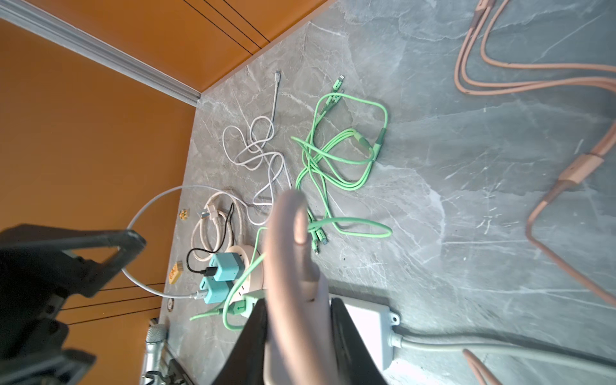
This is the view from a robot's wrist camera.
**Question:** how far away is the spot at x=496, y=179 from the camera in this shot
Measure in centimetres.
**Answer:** Roughly 19.9 cm.

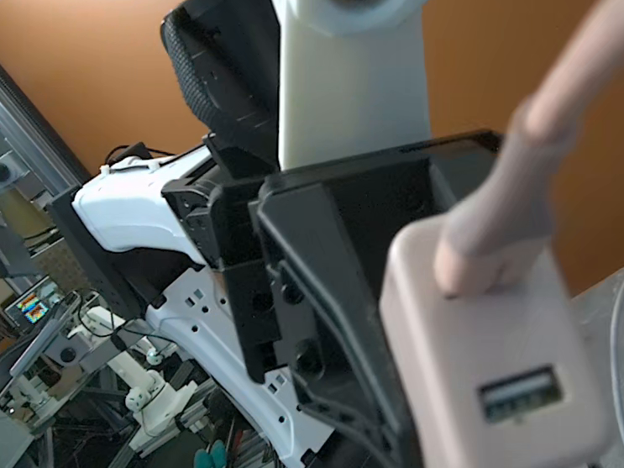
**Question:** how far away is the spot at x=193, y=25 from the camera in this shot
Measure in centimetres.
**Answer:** Roughly 23.6 cm.

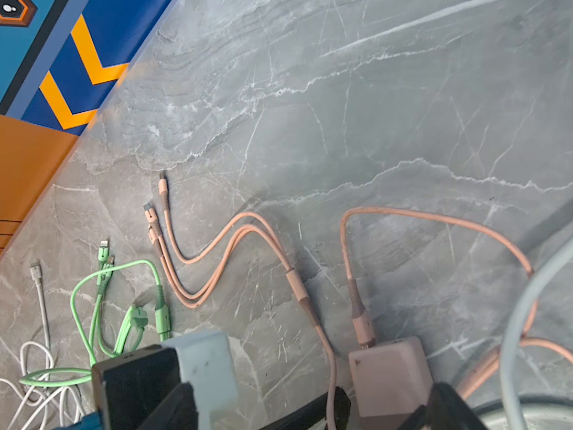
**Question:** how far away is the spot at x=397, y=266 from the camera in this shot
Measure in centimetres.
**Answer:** Roughly 22.2 cm.

